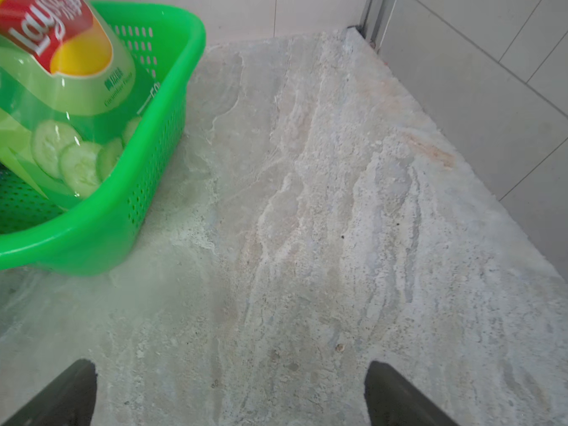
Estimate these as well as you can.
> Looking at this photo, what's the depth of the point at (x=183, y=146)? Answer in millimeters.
Approx. 295 millimeters
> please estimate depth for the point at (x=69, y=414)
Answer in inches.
Approx. 2.7 inches
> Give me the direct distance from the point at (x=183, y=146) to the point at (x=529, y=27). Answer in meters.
Approx. 0.340 meters
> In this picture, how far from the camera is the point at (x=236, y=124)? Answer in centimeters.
Approx. 32.1 centimeters
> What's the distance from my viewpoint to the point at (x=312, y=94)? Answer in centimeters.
Approx. 36.3 centimeters
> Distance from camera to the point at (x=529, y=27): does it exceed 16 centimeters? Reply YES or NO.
YES
